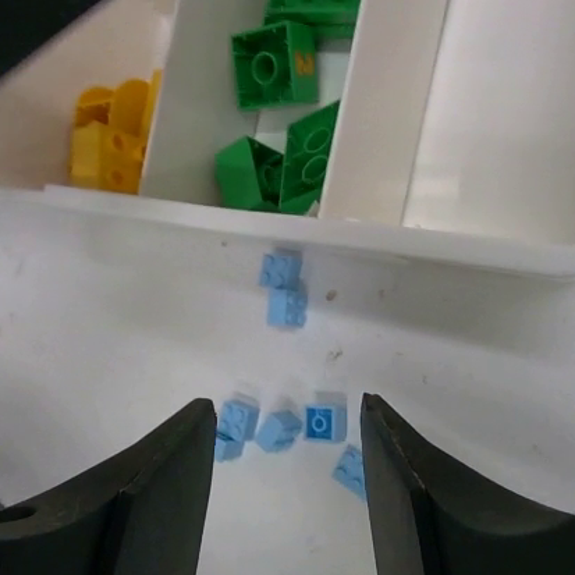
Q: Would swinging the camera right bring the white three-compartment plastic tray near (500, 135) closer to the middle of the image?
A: yes
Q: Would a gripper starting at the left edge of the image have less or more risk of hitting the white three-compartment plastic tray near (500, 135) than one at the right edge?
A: less
